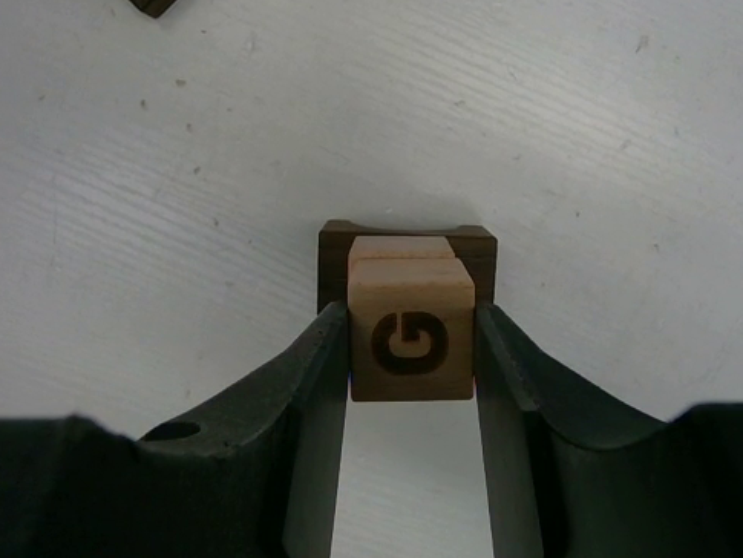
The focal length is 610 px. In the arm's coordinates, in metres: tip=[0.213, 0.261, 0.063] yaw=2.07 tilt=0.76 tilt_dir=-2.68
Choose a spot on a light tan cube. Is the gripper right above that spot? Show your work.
Light tan cube: at (409, 334)
Where the gripper would land: (415, 305)
Gap right in the picture ≈ -0.001 m
Gap up in the picture ≈ -0.004 m
Picture right, in the arm's axes = (cos(yaw), sin(yaw)) = (cos(2.07), sin(2.07)) = (-0.479, 0.878)
Picture up, in the arm's axes = (-sin(yaw), cos(yaw)) = (-0.878, -0.479)
Move = gap right × picture right + gap up × picture up = -0.001 × (-0.479, 0.878) + (-0.004) × (-0.878, -0.479) = (0.004, 0.001) m
New position = tip + move = (0.213, 0.261) + (0.004, 0.001) = (0.217, 0.262) m
Length of the move = √(0.004² + 0.001²) = 0.004 m
Lined up (within 0.02 m)? 0.004 < 0.02, so yes
